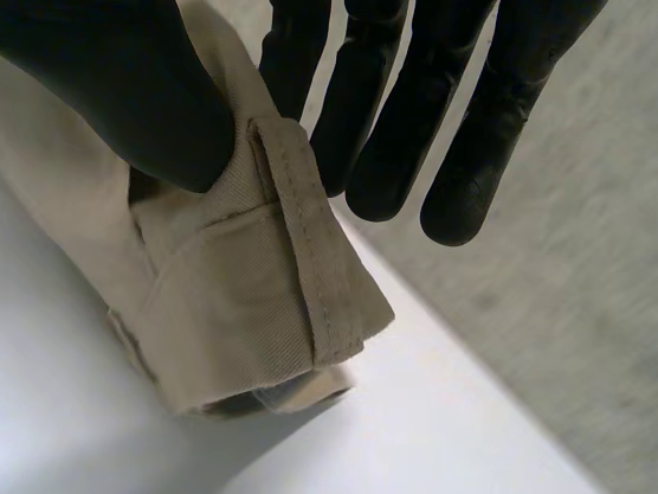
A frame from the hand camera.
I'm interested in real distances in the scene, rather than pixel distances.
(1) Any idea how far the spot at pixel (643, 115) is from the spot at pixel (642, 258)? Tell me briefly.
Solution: ~17.1 cm
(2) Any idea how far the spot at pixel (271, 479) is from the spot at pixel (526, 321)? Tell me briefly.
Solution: ~45.6 cm
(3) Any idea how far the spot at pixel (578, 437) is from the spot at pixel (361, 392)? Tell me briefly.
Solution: ~36.3 cm
